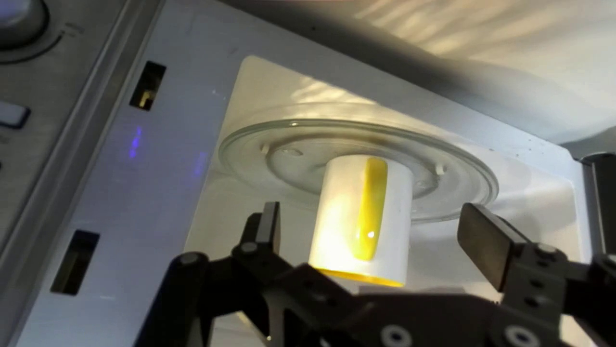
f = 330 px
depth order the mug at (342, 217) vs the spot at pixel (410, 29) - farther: The mug at (342, 217).
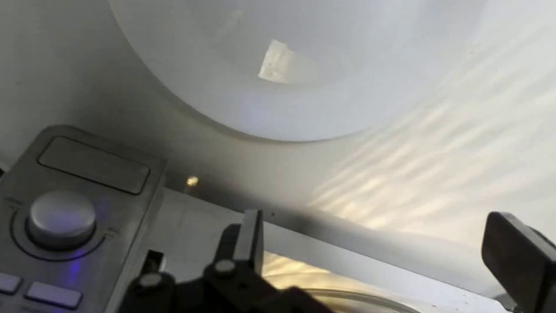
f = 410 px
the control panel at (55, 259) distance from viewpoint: 205 mm.
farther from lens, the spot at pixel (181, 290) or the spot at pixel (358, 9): The spot at pixel (358, 9).
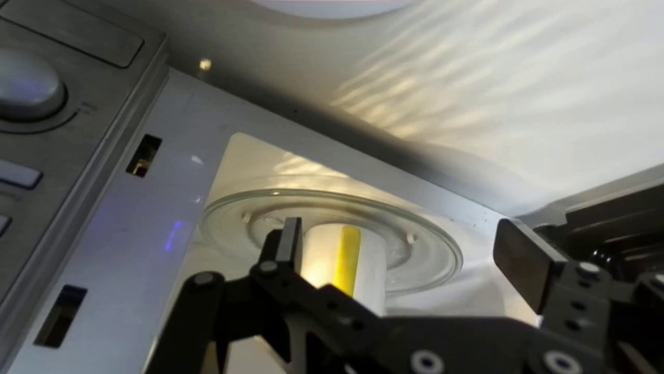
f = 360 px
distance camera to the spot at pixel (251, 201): 312 mm.
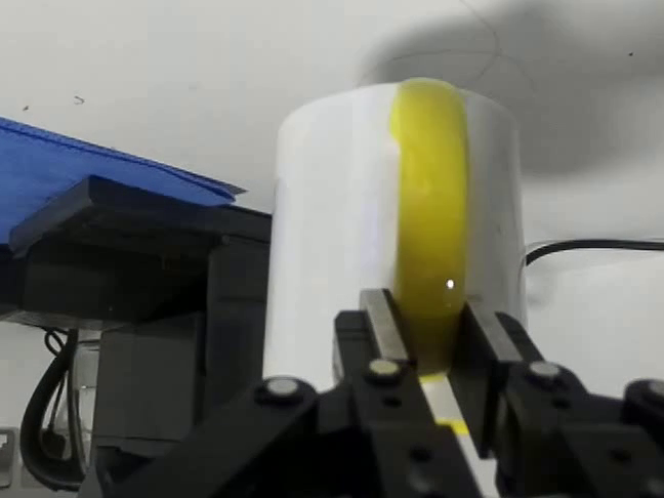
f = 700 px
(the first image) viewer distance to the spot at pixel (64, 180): 131 mm.
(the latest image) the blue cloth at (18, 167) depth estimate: 417 mm.
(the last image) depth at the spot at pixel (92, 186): 430 mm.
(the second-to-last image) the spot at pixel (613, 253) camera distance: 281 mm.
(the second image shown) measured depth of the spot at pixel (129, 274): 233 mm.
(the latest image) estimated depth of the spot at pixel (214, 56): 297 mm.
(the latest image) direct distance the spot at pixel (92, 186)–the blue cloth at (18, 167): 45 mm.
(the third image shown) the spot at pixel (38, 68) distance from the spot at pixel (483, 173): 307 mm.
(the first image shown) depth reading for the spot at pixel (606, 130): 268 mm.
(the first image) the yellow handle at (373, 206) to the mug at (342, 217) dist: 26 mm.
